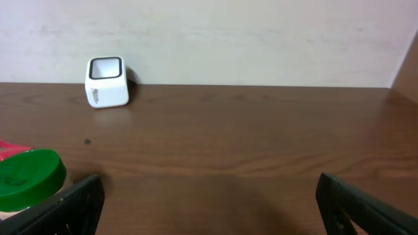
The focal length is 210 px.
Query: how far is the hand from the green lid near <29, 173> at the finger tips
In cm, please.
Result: 20.9 cm
